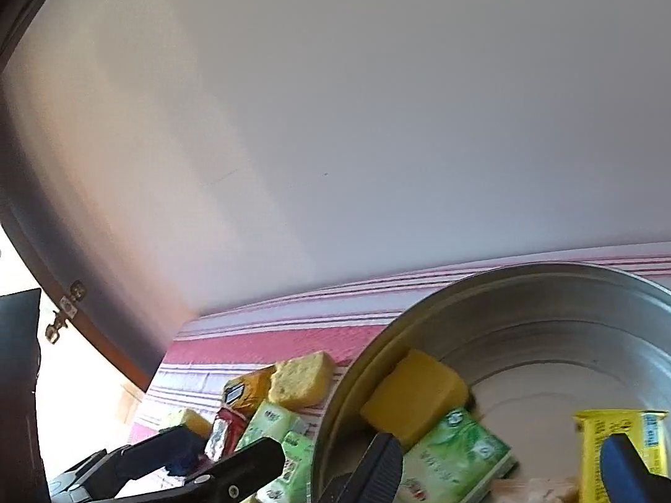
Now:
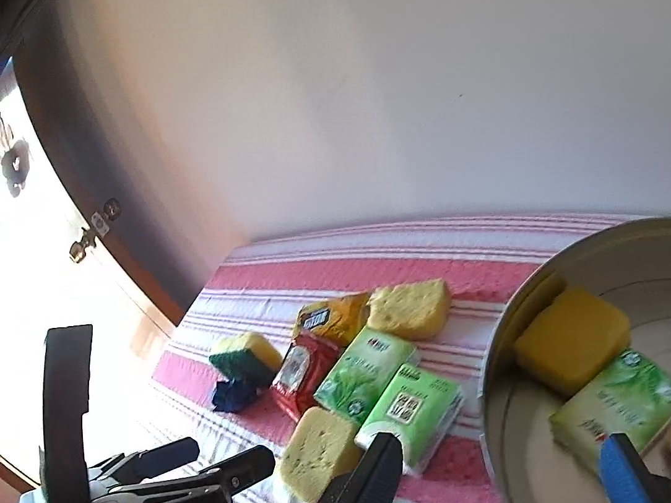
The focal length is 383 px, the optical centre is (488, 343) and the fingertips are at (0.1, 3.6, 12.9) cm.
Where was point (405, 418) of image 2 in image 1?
[286, 479]
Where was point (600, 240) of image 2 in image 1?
[434, 302]
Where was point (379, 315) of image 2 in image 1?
[276, 388]
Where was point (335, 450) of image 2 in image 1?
out of view
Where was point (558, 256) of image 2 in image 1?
[395, 322]
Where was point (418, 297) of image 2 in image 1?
[304, 369]
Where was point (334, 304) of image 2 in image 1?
[248, 379]
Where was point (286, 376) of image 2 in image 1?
[213, 445]
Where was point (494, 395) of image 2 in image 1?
[346, 457]
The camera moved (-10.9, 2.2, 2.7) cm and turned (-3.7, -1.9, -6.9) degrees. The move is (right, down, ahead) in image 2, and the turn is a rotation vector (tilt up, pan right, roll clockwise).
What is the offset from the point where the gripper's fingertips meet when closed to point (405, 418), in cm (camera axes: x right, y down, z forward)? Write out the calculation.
Same point in image 1: (286, 479)
Lens distortion: too large to triangulate
Depth ≈ 24.4 cm
Right of the camera ≈ -5.5 cm
Down from the camera ≈ 4.9 cm
Offset = (right, down, depth) - fingertips = (-5.5, 4.9, 24.4) - (0.1, 3.6, 12.9) = (-5.6, 1.3, 11.5) cm
Between the fingers? no
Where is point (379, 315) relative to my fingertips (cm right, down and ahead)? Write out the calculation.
Same point in image 1: (276, 388)
Lens distortion: too large to triangulate
Depth ≈ 31.4 cm
Right of the camera ≈ -9.2 cm
Down from the camera ≈ -2.4 cm
Offset = (right, down, depth) - fingertips = (-9.2, -2.4, 31.4) - (0.1, 3.6, 12.9) = (-9.3, -6.0, 18.5) cm
Between the fingers? no
